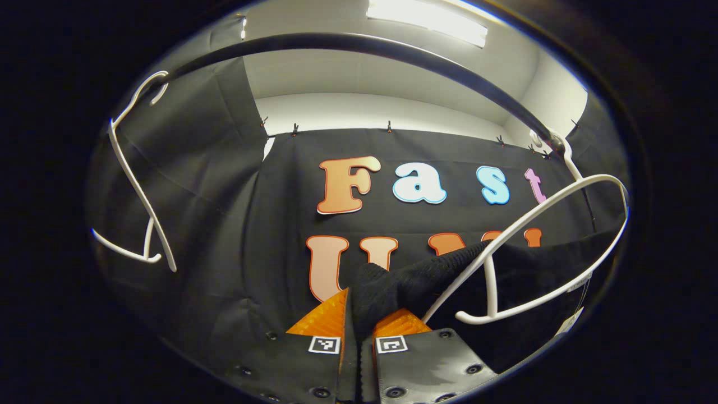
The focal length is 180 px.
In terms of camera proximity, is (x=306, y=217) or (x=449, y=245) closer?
(x=449, y=245)

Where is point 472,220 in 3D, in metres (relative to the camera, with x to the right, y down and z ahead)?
(0.449, 0.077, 0.612)

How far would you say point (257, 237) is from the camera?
66.2cm

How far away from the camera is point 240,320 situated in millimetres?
425

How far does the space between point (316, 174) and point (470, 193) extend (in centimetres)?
71.2

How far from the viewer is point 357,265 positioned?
2.056ft

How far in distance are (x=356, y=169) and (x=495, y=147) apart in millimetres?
836

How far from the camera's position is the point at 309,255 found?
66.8 centimetres

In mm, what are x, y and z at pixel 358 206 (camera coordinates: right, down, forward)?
(-4, 14, 723)

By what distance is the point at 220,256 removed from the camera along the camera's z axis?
0.49 metres

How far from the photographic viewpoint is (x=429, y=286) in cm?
12.8

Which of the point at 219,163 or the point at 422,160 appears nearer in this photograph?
the point at 219,163

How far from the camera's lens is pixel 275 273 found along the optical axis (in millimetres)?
636

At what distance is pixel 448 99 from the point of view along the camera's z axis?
4.638 ft

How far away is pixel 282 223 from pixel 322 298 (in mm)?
403

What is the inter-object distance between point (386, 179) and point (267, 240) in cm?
59.3
